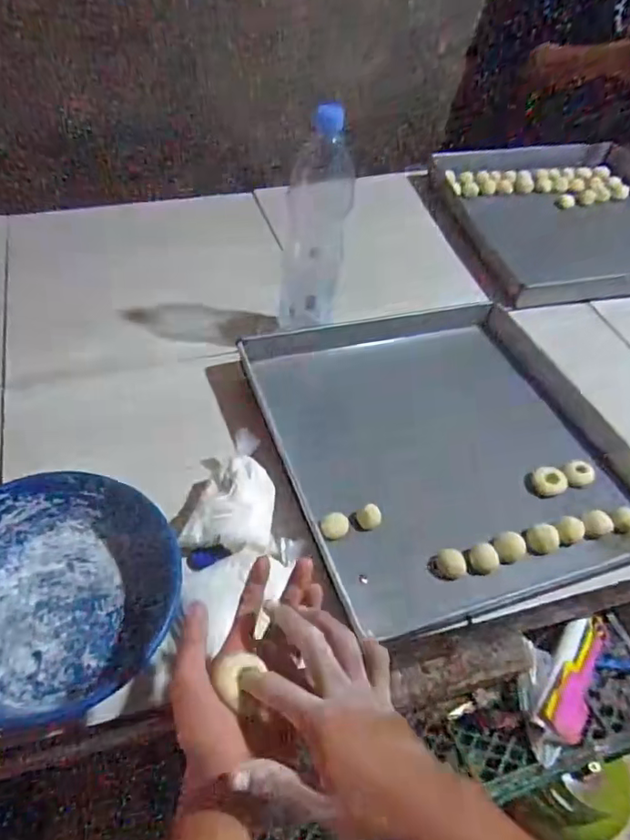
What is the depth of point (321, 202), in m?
0.709
